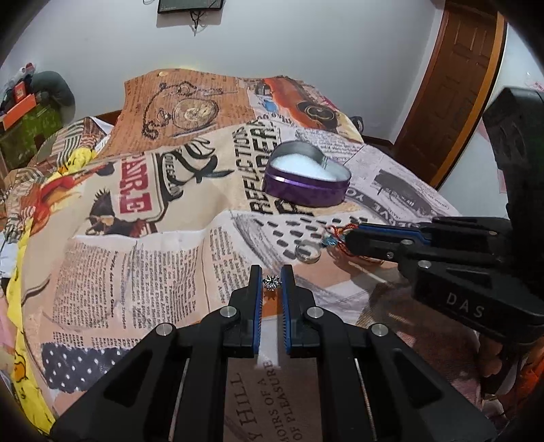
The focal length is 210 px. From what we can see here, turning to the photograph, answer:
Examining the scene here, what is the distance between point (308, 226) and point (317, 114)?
23.31 inches

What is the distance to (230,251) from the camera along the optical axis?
152 millimetres

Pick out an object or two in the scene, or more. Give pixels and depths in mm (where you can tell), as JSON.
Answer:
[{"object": "small silver flower charm", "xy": [272, 283], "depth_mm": 133}, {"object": "wooden door", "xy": [456, 85]}, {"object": "purple heart-shaped tin", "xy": [308, 179], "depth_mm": 201}, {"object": "printed newspaper-pattern cloth", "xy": [136, 255], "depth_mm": 144}, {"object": "silver ring", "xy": [308, 253]}]

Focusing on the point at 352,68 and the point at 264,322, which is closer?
the point at 264,322

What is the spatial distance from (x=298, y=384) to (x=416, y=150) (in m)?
2.199

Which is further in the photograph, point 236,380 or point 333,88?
point 333,88

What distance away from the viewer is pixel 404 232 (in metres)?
0.123

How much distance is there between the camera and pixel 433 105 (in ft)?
4.165

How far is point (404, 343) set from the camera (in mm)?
55

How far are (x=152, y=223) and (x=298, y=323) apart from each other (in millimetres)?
173

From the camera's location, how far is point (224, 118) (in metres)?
0.468

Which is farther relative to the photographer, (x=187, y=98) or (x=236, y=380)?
(x=187, y=98)

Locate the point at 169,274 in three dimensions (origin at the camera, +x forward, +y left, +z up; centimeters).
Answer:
(14.3, 8.0, -4.3)

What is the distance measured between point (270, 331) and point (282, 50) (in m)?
1.535

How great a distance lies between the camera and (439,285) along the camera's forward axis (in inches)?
2.49

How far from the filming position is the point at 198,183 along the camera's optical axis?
0.216 m

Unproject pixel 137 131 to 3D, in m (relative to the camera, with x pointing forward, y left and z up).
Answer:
(0.416, 0.343, 0.222)

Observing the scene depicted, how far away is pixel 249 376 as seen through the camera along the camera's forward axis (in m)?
0.088
